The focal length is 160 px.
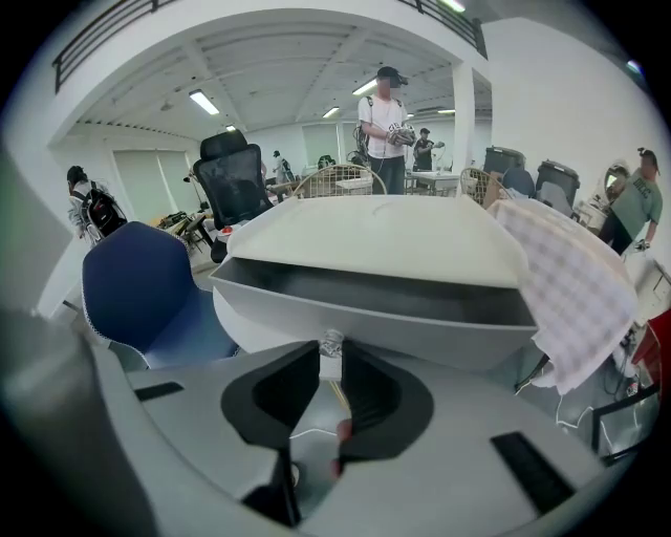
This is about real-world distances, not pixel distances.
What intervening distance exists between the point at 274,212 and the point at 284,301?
121 mm

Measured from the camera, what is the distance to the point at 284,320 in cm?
11.7

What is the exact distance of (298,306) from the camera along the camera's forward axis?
101 mm

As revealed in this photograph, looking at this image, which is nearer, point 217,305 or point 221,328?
point 217,305

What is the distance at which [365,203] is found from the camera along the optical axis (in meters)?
0.161

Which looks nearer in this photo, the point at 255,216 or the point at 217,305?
the point at 217,305

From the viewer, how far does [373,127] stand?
1046 millimetres

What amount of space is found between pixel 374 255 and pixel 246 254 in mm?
109

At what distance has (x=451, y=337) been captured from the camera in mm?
73

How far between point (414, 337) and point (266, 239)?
0.142 meters

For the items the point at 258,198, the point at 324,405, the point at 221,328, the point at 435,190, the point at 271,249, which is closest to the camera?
the point at 271,249

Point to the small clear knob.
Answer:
(331, 342)

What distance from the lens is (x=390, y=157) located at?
119.9cm

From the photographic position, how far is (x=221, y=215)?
1032mm

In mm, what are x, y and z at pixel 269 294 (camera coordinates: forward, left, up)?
(104, 44, -19)

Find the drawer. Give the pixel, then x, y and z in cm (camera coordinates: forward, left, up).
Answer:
[366,314], at (8.5, -1.8, -2.6)

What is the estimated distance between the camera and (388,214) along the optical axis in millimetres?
140

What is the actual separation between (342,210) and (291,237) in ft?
0.197

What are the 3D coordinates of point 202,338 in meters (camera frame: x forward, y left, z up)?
(0.391, 0.415, -0.224)
